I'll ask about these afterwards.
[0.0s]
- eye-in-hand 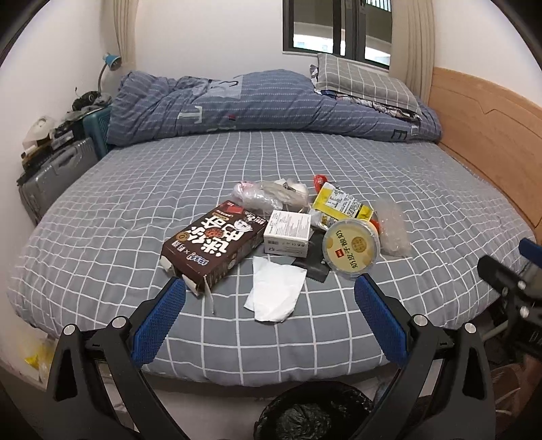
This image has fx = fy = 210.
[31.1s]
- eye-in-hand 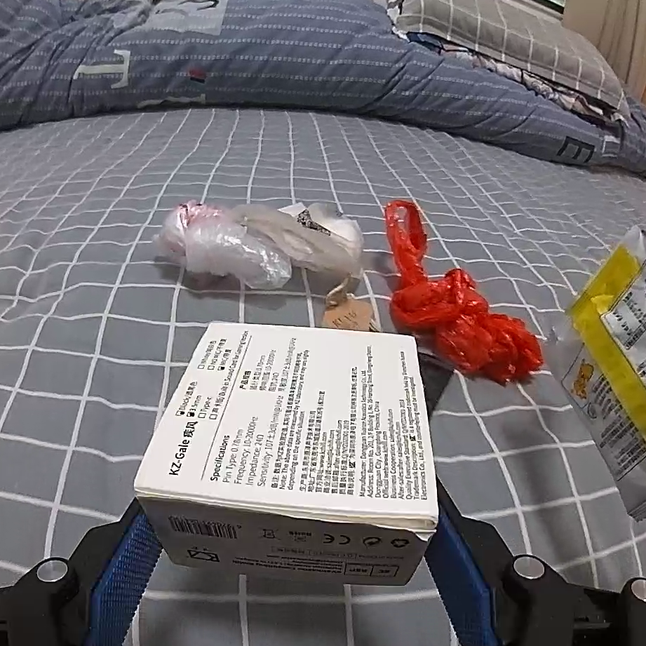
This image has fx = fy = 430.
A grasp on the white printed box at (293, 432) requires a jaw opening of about 3 in.
